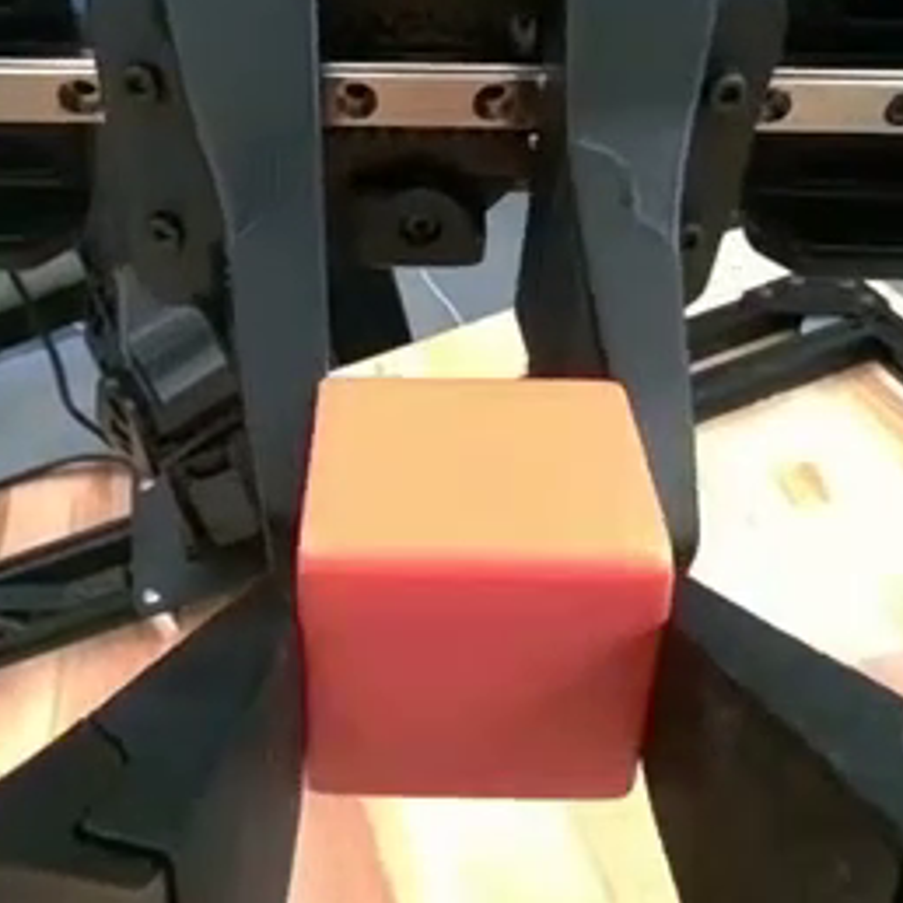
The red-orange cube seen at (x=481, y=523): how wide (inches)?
Probably around 1.2 in.
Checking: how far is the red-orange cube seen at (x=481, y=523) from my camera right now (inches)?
3.7 in from the camera.
